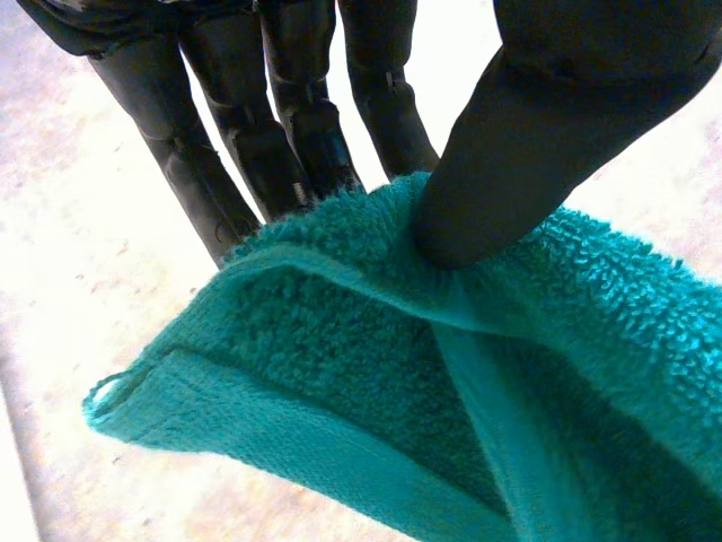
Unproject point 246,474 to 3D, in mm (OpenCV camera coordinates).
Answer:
(-158, 273, 601)

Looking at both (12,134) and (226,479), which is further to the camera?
(12,134)

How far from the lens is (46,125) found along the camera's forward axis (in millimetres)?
794

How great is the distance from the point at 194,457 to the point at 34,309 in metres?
0.35

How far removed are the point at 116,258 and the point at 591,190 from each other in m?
0.82

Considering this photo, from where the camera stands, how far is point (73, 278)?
0.70 m

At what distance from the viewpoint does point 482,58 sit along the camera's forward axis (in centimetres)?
87.0

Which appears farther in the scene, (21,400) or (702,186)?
(702,186)

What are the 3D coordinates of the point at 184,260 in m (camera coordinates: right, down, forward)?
(-0.287, -0.023, 0.715)

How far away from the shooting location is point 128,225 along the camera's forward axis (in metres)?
0.73

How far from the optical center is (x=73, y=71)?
2.733ft

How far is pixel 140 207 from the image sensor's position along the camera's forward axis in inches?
29.36

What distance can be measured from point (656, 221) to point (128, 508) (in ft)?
3.07

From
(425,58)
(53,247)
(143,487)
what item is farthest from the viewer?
(425,58)

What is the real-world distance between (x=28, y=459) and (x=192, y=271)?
0.34 metres

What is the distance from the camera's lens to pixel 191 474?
60.0 cm

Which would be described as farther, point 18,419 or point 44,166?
point 44,166

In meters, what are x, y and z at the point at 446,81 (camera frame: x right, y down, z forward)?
(0.163, -0.374, 0.854)

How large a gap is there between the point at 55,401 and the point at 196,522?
27.0cm

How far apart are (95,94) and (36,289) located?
1.257 feet

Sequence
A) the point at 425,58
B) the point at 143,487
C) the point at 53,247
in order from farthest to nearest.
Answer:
1. the point at 425,58
2. the point at 53,247
3. the point at 143,487

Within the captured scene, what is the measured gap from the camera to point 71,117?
2.629 feet

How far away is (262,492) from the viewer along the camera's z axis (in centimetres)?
59.4
